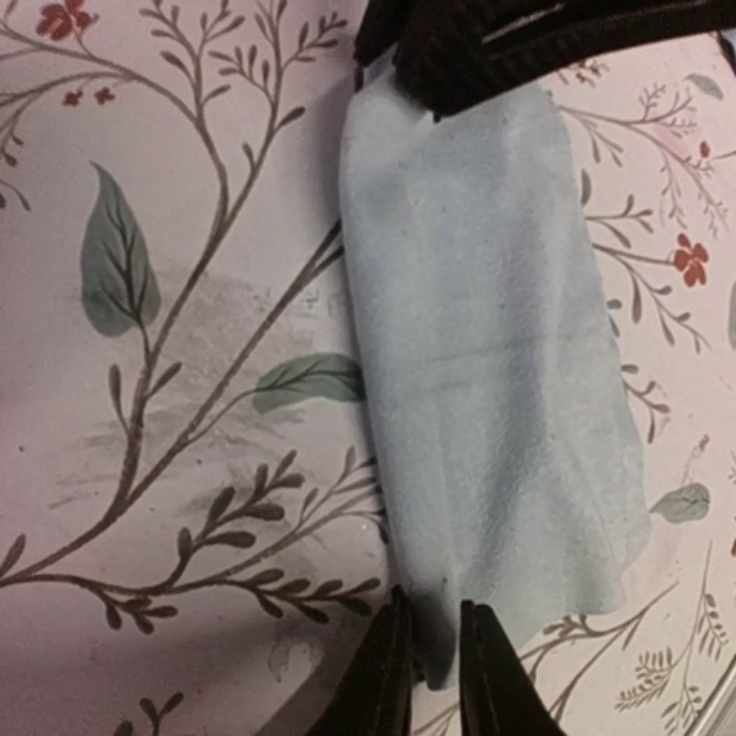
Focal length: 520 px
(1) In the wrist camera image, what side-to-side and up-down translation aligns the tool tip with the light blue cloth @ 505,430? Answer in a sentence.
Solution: For a straight-on approach to the light blue cloth @ 505,430, shift the end effector 0.015 metres right and 0.027 metres up.
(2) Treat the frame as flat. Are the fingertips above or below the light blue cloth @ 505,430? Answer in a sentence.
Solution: In the frame, the fingertips are below the light blue cloth @ 505,430.
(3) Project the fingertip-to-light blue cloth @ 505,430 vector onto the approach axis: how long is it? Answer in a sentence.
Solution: The along-axis distance from the fingertips to the light blue cloth @ 505,430 works out to 0.030 metres.
